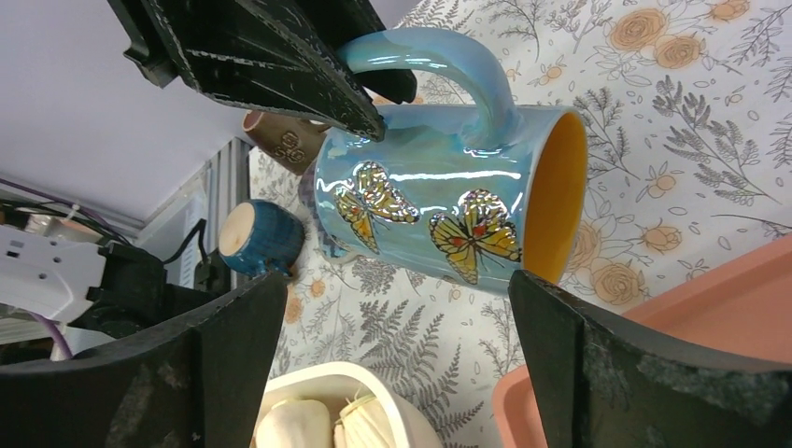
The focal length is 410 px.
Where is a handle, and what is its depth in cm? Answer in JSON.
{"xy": [435, 50], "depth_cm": 13.0}
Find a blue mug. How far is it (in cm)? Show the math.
Location: (262, 232)
Edge pixels: (222, 225), (299, 254)
Span in pixels = √((299 - 222)² + (254 - 225)²) = 82 px
Actual span ≈ 9.1 cm
Depth = focal length · actual span / span in pixels = 410 · 9.1 / 82 = 45.5 cm
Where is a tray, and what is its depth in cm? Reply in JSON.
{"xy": [724, 312], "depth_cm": 20.5}
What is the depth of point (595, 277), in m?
0.266
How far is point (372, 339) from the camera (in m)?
0.355
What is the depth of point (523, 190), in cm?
13.5
